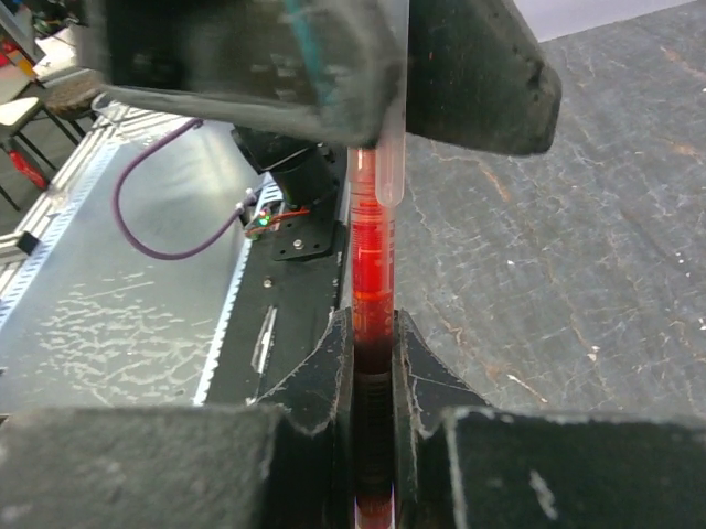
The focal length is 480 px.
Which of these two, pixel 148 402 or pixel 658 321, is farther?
pixel 148 402

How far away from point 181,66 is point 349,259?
1.285 feet

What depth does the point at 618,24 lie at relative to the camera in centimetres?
58.7

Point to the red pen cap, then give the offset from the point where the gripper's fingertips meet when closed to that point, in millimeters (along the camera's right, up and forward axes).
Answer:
(371,276), offset (-3, 15, -44)

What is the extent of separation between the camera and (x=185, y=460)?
33 mm

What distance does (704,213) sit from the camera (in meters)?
0.377

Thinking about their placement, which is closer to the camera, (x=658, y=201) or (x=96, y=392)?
(x=658, y=201)

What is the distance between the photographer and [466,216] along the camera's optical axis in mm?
471

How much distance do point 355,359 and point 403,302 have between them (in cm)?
33.1

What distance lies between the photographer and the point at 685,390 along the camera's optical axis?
11.88 inches

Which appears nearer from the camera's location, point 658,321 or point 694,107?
point 658,321

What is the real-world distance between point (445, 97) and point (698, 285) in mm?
352

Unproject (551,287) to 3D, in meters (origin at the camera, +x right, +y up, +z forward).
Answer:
(0.165, -0.019, 0.387)

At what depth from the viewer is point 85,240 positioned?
0.697m

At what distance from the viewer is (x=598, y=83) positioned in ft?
1.735

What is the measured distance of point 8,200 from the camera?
112.83 inches

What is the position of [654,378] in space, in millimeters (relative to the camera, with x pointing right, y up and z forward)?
(208, -79, 313)
